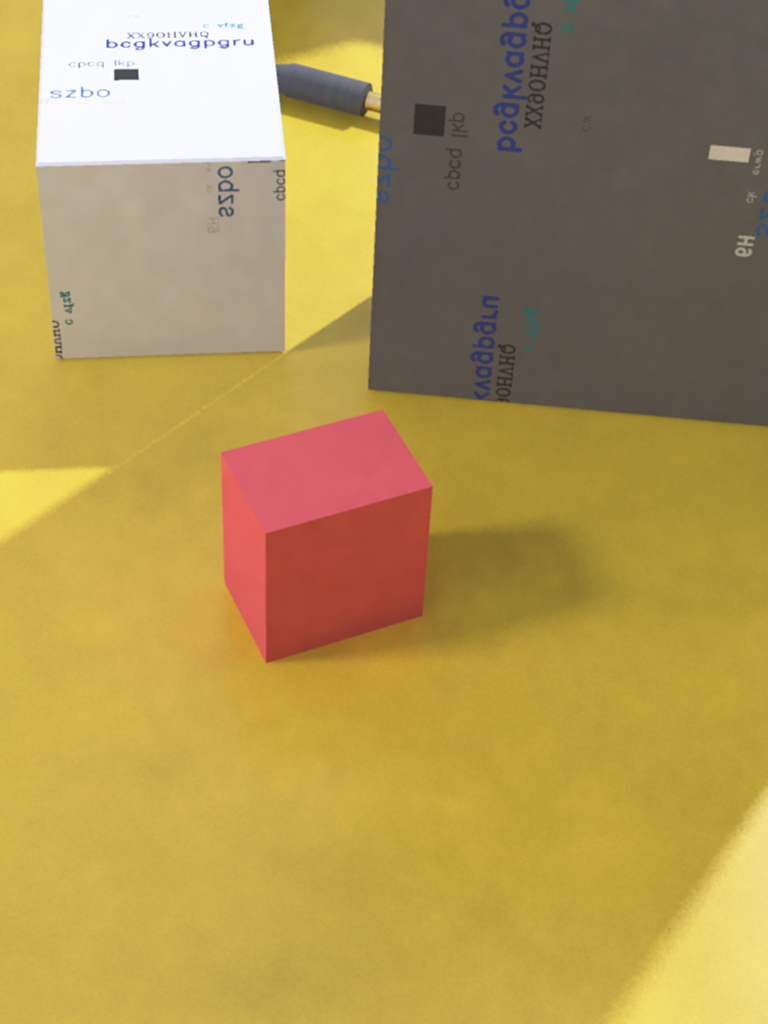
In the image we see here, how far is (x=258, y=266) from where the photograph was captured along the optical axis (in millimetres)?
548

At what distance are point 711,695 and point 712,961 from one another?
0.253 feet

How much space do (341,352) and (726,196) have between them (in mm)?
128

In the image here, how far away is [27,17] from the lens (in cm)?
69.8

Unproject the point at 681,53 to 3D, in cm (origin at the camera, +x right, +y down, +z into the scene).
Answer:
(7.3, -11.2, 47.4)

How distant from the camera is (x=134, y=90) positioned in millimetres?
543

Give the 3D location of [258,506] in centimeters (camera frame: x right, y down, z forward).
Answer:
(-3.0, -0.1, 46.0)

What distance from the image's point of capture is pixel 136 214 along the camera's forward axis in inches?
20.92

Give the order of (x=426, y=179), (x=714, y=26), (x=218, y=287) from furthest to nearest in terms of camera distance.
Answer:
(x=218, y=287) → (x=426, y=179) → (x=714, y=26)

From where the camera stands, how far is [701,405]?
1.814ft

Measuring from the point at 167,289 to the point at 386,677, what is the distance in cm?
13.8

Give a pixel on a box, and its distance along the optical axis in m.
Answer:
[161,177], 0.524 m

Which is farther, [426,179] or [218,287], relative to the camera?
[218,287]

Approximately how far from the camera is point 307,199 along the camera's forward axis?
626 millimetres

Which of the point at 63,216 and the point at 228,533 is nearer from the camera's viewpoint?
the point at 228,533

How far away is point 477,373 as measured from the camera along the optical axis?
552mm

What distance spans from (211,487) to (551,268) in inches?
4.33

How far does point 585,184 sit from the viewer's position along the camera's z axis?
50.4 centimetres

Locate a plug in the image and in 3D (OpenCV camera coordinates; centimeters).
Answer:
[327,89], at (-1.9, -14.3, 65.6)
